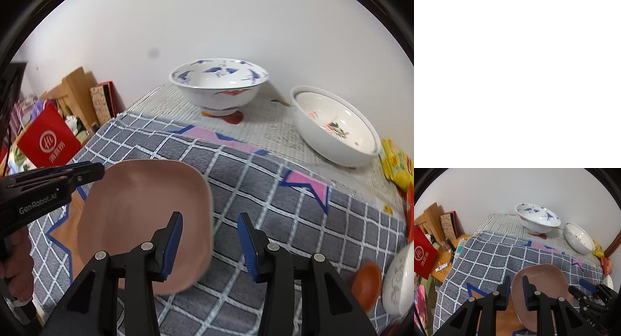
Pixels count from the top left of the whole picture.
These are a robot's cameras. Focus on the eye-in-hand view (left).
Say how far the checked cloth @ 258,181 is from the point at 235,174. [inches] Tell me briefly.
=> About 1.1 inches.
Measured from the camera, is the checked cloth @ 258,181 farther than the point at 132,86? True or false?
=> False
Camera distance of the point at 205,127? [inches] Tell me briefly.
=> I'd estimate 9.6 inches.
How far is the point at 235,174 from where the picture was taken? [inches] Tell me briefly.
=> Somewhere near 7.0 inches.
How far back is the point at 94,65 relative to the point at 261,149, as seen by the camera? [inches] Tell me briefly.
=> Just about 7.2 inches.
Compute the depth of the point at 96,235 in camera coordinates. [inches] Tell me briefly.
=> The point at 96,235 sits about 5.3 inches away.
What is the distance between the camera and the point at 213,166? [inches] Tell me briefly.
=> 7.3 inches from the camera.
